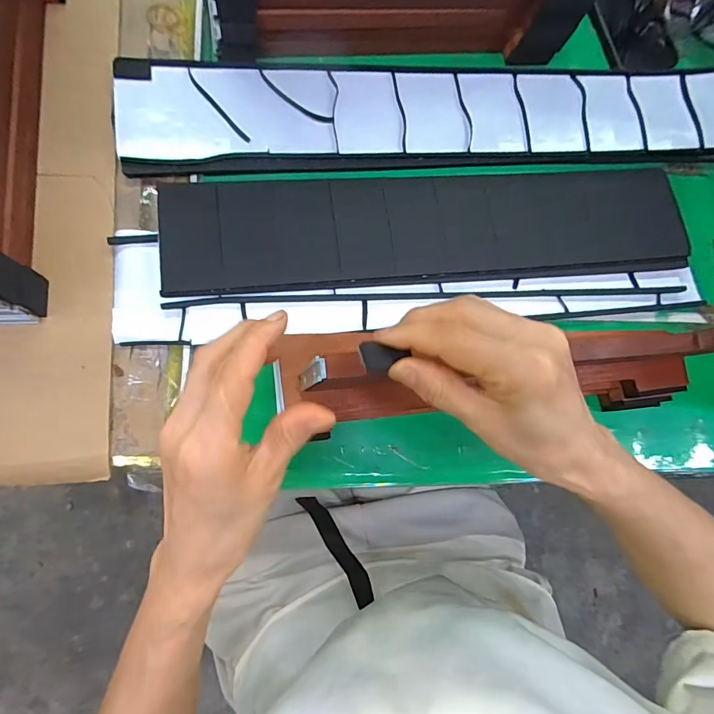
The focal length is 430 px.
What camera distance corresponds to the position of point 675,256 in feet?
1.407

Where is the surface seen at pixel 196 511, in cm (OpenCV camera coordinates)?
(-7.4, 7.1, 19.0)

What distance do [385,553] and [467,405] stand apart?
297mm

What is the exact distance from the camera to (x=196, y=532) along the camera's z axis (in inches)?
7.62

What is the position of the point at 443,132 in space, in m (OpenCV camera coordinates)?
(0.083, -0.216, 0.421)

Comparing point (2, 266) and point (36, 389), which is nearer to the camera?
point (2, 266)

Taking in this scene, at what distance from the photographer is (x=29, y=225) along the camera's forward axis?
1.121 ft

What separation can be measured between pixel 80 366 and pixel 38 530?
2.642 feet

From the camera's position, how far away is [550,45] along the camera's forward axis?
0.460 metres

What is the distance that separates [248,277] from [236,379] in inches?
7.63

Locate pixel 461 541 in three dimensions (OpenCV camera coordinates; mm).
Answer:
(108, 193, 450)

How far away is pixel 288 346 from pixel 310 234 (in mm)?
110

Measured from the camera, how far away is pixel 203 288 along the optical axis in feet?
1.149

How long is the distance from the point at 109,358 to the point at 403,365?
10.24 inches

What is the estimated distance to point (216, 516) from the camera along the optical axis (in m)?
0.193

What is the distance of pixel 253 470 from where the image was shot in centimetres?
20.0

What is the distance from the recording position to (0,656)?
2.726ft

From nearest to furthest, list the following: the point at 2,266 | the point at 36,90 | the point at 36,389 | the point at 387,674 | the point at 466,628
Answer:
1. the point at 387,674
2. the point at 466,628
3. the point at 2,266
4. the point at 36,389
5. the point at 36,90

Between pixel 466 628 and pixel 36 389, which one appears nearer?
pixel 466 628

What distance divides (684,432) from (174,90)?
579mm

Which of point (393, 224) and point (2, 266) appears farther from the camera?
point (393, 224)

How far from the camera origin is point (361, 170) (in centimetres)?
40.4

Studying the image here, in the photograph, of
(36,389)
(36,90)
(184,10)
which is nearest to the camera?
(36,389)
